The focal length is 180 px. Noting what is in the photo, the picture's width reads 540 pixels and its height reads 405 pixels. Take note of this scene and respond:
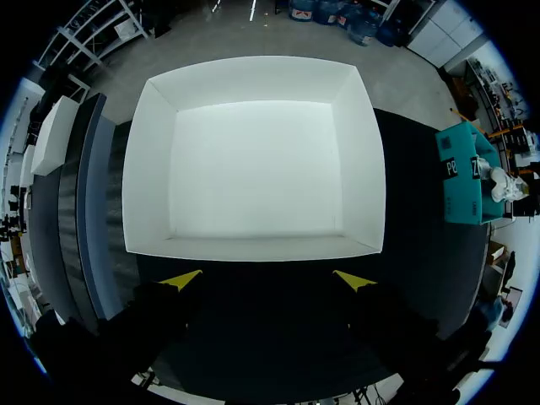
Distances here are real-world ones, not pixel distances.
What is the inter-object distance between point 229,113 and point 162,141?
6.13 inches

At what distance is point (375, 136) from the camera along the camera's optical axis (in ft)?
0.687

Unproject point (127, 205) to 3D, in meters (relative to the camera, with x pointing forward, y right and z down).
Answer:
(0.211, -0.216, -0.002)

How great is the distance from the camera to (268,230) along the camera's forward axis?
34.7 cm

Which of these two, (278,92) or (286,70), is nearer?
(286,70)

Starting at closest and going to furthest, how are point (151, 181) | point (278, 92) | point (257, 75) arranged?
point (257, 75) < point (151, 181) < point (278, 92)

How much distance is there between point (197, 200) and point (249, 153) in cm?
14.3

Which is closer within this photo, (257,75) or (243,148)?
(257,75)

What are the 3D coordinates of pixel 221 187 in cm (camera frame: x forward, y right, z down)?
(34.6, -9.4, -3.8)

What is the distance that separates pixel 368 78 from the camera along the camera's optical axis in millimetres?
345

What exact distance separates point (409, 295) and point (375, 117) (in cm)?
48.5

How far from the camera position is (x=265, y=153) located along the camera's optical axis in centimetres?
34.6

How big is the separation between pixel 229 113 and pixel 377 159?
30.6 centimetres

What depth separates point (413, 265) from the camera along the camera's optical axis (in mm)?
347

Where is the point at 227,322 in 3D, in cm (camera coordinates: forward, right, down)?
(34.6, -9.6, 27.1)

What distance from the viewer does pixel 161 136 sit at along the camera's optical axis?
30.0 cm

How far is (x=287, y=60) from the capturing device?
21.7 centimetres

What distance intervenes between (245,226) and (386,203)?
12.73 inches

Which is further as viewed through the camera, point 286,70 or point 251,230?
point 251,230

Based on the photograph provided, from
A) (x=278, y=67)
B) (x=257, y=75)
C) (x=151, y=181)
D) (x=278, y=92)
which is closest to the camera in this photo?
(x=278, y=67)

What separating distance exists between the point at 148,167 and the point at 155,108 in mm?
122

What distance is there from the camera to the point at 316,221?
0.347 metres

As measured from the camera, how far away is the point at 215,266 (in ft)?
1.138
